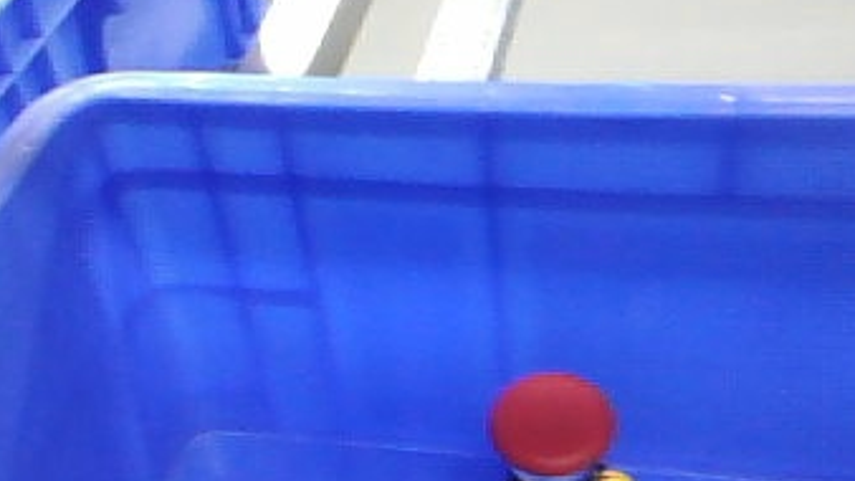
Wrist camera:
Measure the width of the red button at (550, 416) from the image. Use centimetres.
about 3.6 cm
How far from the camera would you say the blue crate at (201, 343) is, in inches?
about 17.6 in
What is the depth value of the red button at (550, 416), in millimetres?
about 368 mm
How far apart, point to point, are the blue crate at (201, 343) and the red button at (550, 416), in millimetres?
about 140 mm
